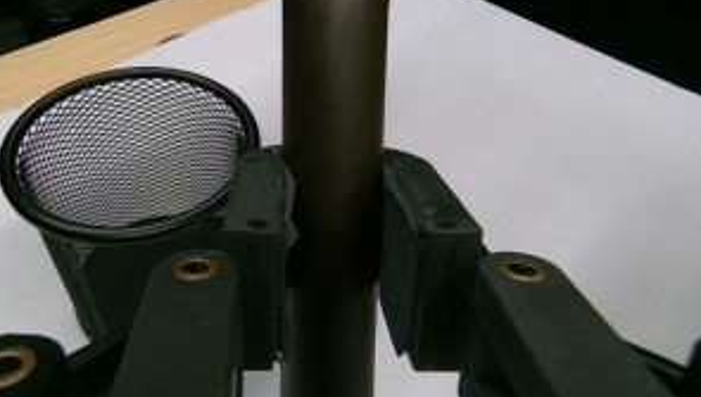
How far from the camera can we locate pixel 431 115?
1.219ft

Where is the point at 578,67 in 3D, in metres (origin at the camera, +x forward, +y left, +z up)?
(0.442, -0.185, 0.107)

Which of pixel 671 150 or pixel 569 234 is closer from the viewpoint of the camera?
pixel 569 234

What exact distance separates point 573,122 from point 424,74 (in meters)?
0.113

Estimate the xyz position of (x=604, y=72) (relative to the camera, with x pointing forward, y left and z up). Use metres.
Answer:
(0.444, -0.206, 0.103)

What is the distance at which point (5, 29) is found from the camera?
4.264 ft

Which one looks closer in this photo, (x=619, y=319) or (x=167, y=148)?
(x=167, y=148)

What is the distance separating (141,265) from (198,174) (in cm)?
6.6

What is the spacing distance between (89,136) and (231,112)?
65 mm

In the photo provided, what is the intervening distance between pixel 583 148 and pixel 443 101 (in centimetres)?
10.0

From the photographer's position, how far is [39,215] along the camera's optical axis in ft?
0.488

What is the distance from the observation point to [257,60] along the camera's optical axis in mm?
389

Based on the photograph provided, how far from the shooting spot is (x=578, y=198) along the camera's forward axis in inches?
13.18

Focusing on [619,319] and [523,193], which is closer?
[619,319]

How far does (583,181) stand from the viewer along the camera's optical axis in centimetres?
34.7

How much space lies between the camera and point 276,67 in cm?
38.7

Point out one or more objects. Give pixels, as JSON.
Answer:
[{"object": "mesh cup", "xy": [127, 162]}]

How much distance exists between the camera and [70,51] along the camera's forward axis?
401 millimetres
